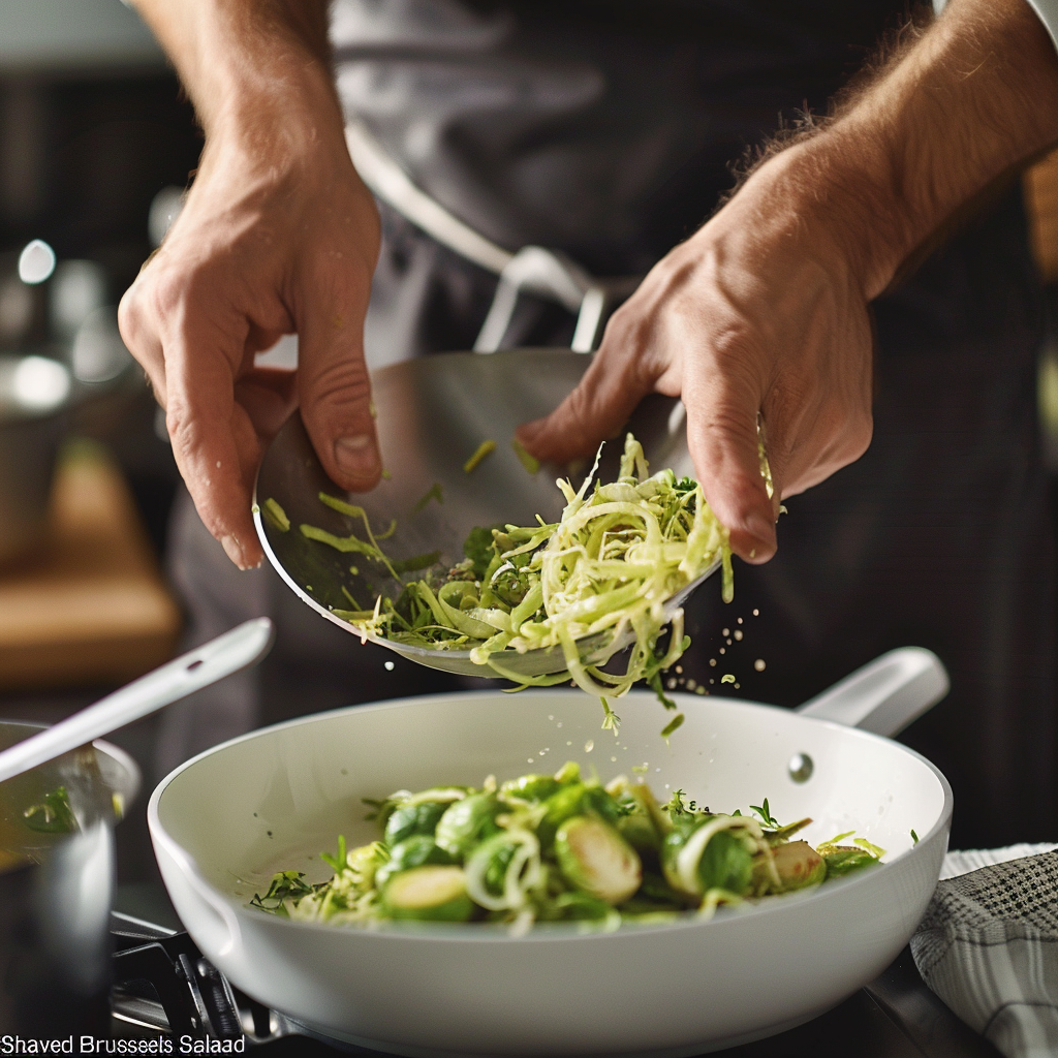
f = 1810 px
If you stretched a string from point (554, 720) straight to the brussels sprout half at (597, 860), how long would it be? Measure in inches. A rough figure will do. That's roughly 8 in.
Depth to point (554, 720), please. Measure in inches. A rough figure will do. 33 in.
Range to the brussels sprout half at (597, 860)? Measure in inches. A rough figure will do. Its depth is about 25 in.
